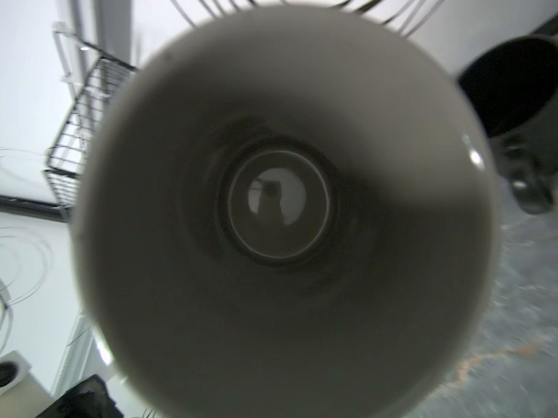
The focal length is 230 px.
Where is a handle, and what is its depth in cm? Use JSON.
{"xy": [529, 187], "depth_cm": 17.4}
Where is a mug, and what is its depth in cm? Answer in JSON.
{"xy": [520, 86], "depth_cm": 21.7}
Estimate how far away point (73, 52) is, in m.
0.282
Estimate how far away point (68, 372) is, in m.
0.613
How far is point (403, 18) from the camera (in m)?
0.273
